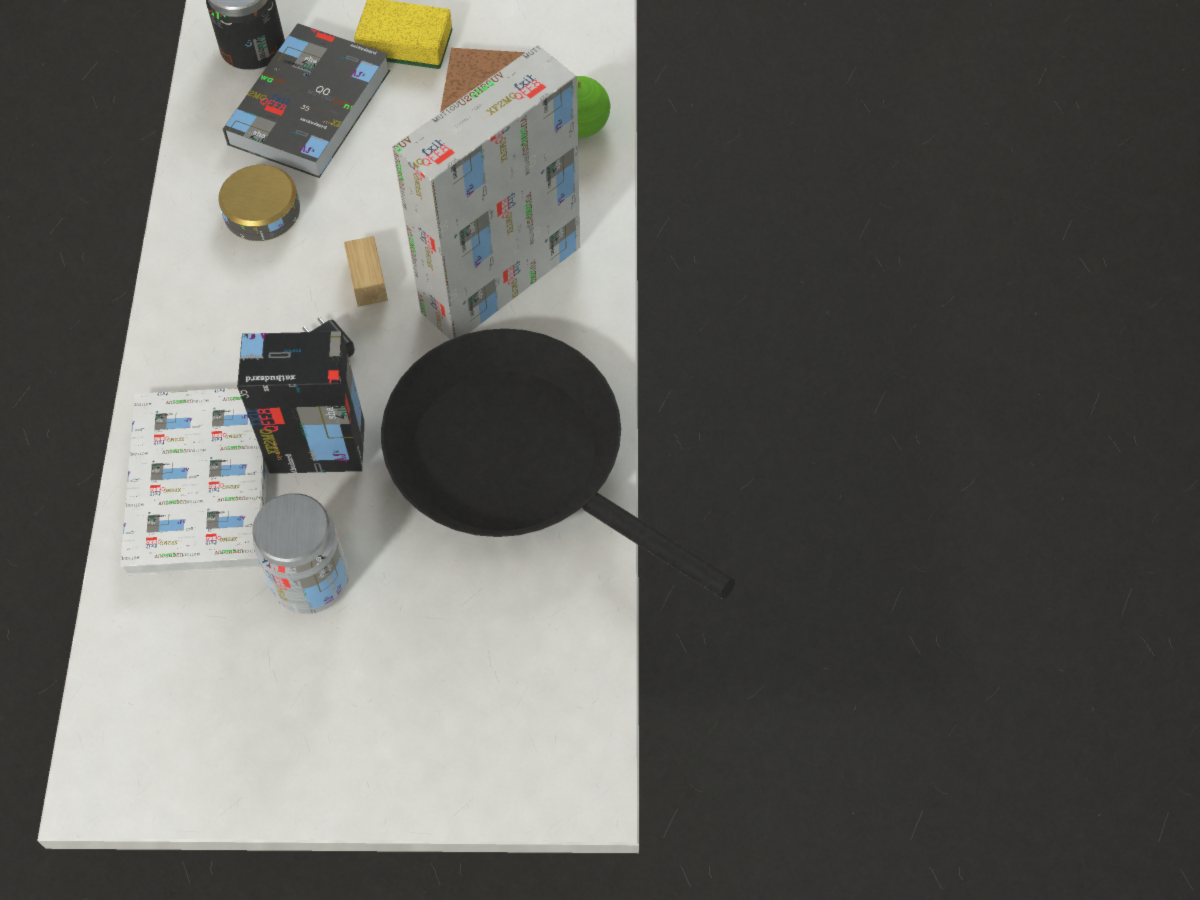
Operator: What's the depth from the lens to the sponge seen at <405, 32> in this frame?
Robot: 1.92 metres
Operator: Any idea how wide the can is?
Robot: 0.08 metres
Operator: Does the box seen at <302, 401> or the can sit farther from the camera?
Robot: the can
